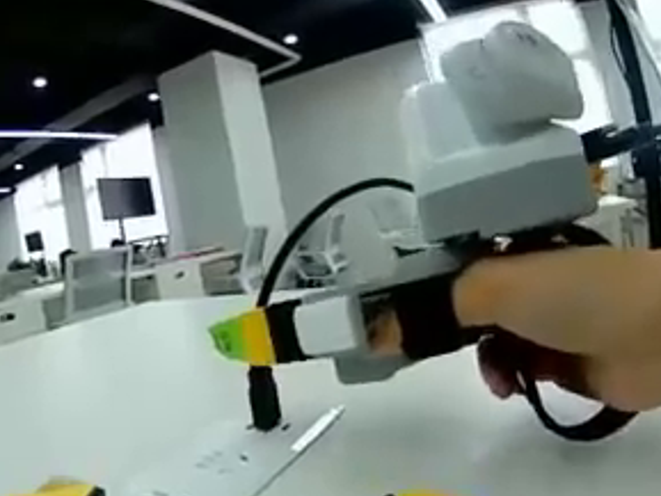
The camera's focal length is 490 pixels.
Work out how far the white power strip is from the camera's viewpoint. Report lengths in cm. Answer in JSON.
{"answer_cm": 19}

